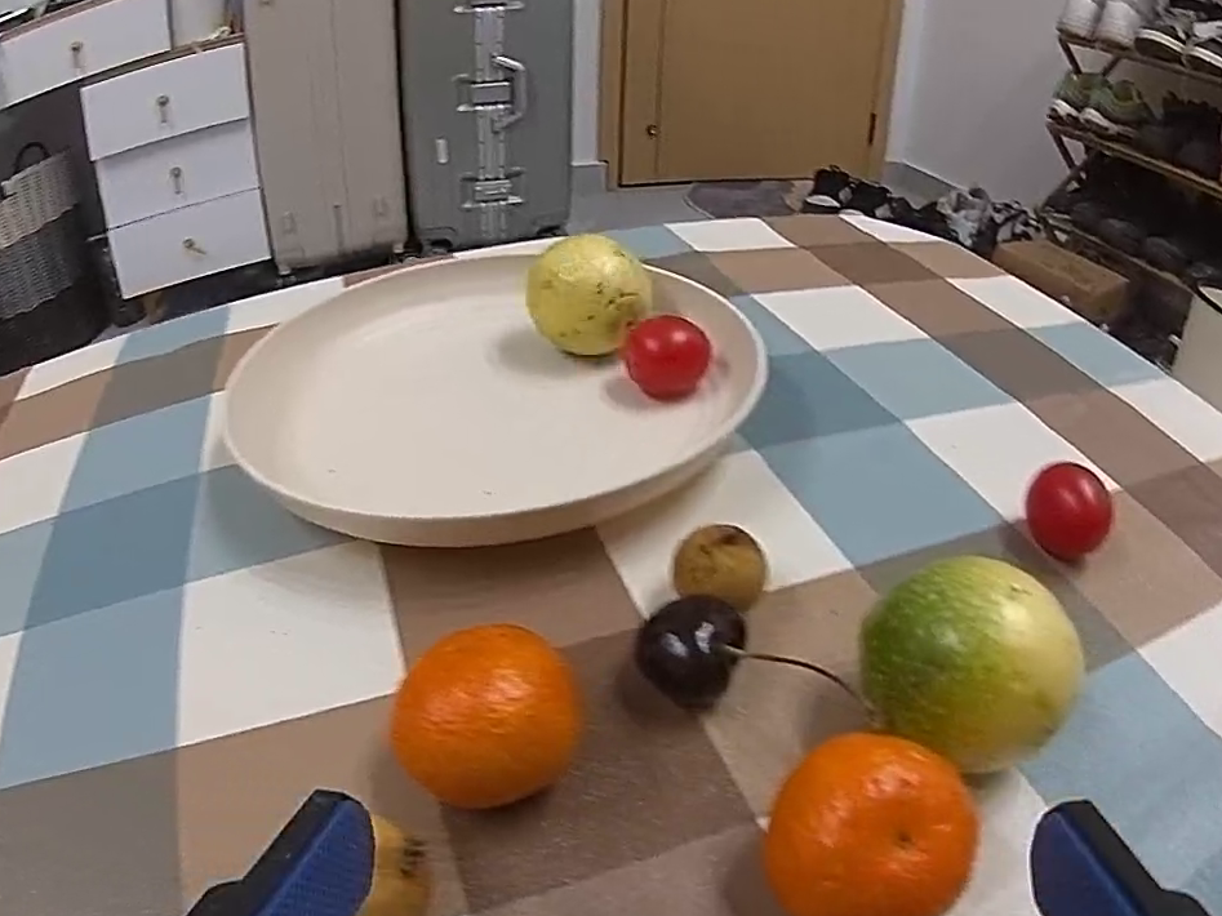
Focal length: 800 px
Input: So which one is bigger in real life, the yellow fruit seen at (590, 294) or the tomato seen at (667, 356)?
Output: The yellow fruit.
Input: With the plate seen at (413, 447) as the destination, does the green-yellow fruit seen at (971, 662) travel closer to the camera or farther from the camera?
Output: Farther.
Input: Which way along the image's horizontal axis does the small brown fruit seen at (719, 565) need to go to meet the green-yellow fruit seen at (971, 662)? Reply with left or right.
Output: Right.
Input: To reach the tomato seen at (667, 356), does the green-yellow fruit seen at (971, 662) need to go left or right, judging by the image?
Output: Left.
Input: Which way, up or down in the image, would the stemmed cherry have to slide to end up at the yellow fruit seen at (590, 294)?
Output: Up.
Input: To get to the tomato seen at (667, 356), which way along the depth axis does the green-yellow fruit seen at (971, 662) move, closer to the camera or farther from it?
Output: Farther.
